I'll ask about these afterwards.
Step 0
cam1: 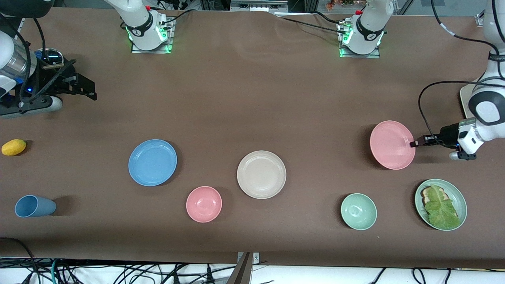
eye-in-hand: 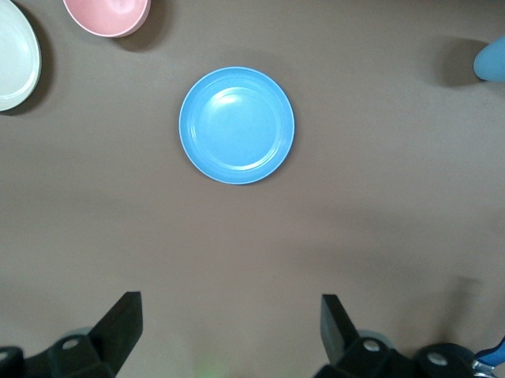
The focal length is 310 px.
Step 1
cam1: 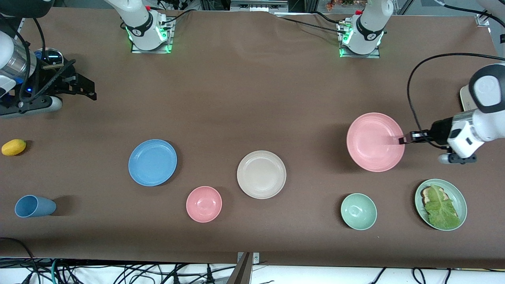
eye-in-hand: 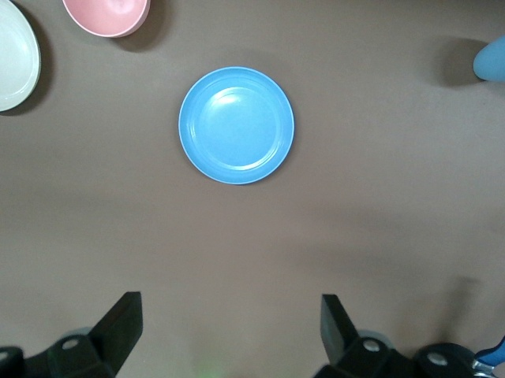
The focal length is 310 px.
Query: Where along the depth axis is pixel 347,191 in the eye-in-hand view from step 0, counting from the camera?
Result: The camera is 56.1 centimeters from pixel 347,191 in the eye-in-hand view from step 0.
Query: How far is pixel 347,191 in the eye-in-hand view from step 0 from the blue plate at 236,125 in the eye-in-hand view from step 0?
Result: They're about 23.4 centimeters apart.
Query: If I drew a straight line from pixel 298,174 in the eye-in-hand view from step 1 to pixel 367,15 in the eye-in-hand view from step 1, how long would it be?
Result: Roughly 28.6 centimeters.
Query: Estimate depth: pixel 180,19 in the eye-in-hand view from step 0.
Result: Its depth is about 51.2 centimeters.
